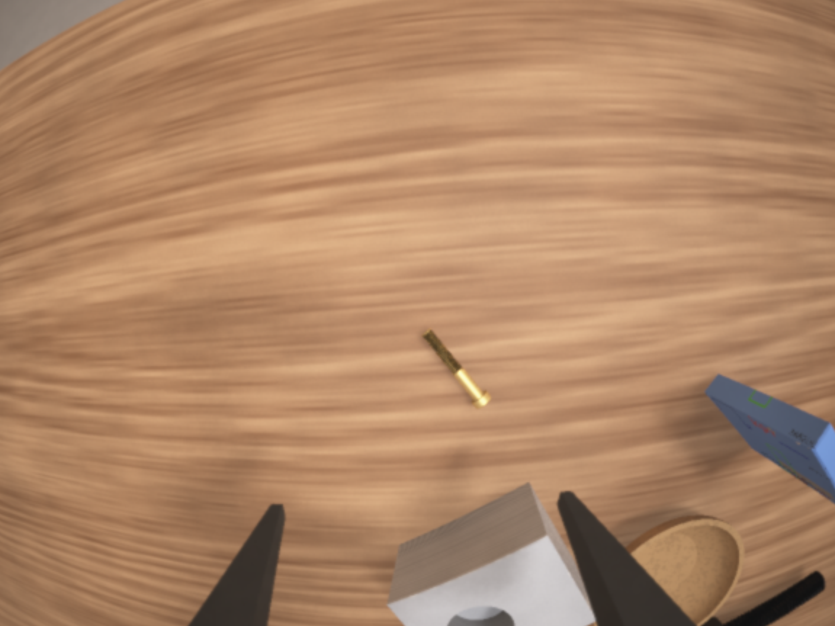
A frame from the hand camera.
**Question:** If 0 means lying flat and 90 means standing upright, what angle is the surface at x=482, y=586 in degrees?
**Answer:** ~0°

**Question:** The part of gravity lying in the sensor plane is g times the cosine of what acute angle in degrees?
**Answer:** ~83°

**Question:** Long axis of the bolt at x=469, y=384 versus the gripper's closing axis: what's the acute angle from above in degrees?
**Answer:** ~51°

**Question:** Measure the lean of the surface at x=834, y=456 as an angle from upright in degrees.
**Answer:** ~90°

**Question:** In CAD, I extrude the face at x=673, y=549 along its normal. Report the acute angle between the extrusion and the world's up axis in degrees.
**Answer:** ~0°

